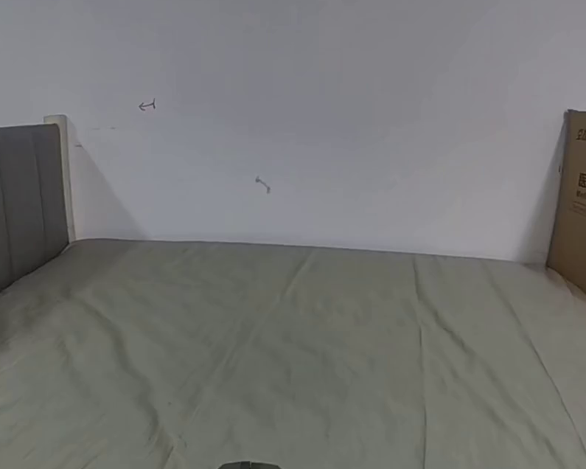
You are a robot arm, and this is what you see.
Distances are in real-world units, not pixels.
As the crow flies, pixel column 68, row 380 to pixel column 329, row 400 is 34.5 centimeters.
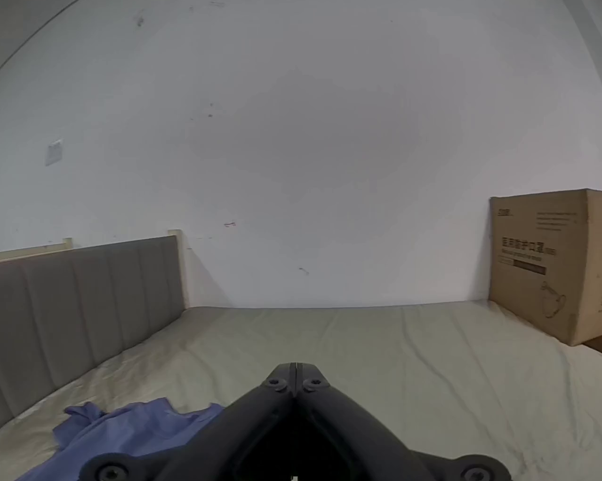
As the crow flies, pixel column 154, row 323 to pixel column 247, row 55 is 131.8 centimeters.
